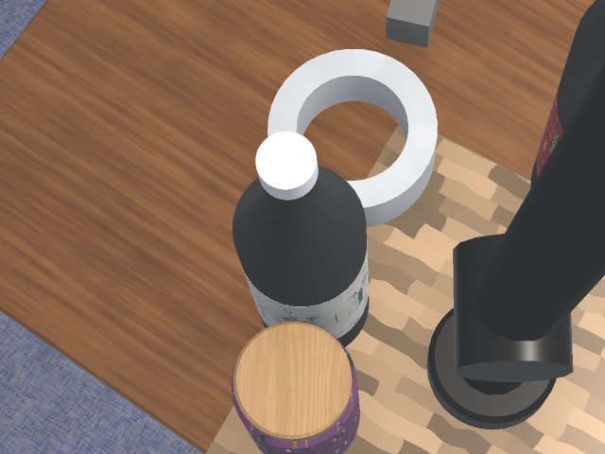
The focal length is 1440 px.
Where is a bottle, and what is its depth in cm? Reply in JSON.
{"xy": [302, 240], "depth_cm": 76.7}
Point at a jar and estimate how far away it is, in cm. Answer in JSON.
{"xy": [297, 391], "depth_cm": 84.0}
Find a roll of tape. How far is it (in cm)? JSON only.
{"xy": [380, 91], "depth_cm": 99.8}
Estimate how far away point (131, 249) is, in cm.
101.0
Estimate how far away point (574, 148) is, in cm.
53.4
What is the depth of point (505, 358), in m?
0.767
